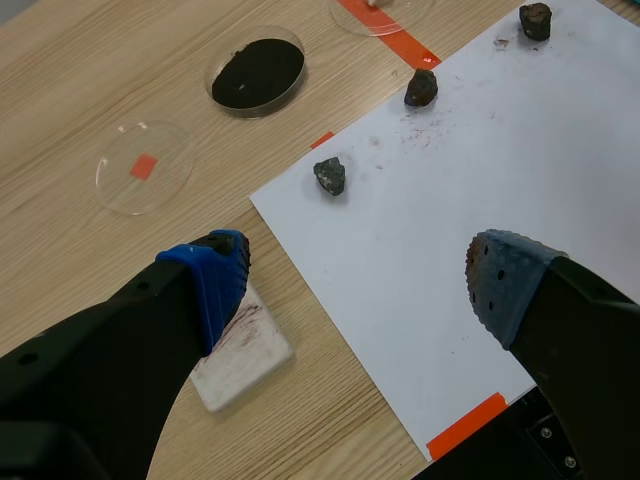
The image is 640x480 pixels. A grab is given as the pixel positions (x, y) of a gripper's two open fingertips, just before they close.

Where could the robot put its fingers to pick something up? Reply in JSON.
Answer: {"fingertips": [[400, 84], [445, 105]]}

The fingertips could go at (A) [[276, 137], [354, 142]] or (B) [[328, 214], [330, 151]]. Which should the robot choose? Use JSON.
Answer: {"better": "B", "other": "misses"}

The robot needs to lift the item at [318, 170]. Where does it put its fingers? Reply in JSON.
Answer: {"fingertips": [[306, 192], [361, 170]]}

